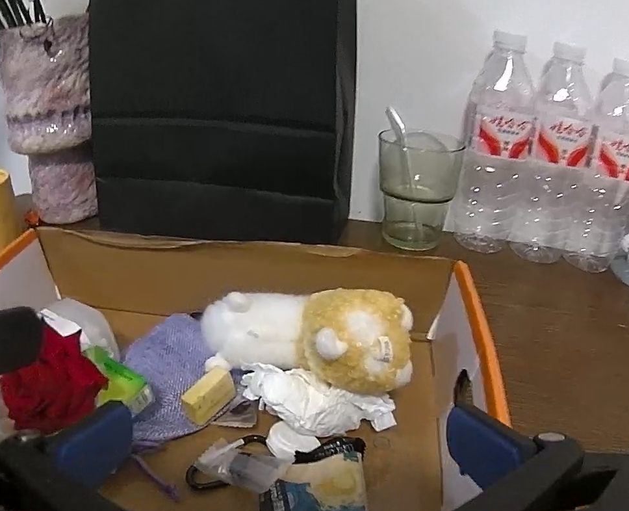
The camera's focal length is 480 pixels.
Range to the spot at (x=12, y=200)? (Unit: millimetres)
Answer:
462 millimetres
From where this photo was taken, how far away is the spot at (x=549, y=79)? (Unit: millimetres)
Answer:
410 millimetres
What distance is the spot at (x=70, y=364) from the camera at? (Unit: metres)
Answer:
0.206 metres
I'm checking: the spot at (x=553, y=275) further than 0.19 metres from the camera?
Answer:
yes
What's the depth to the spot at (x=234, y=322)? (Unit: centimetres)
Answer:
28.1 centimetres
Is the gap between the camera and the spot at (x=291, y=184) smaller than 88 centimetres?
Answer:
yes
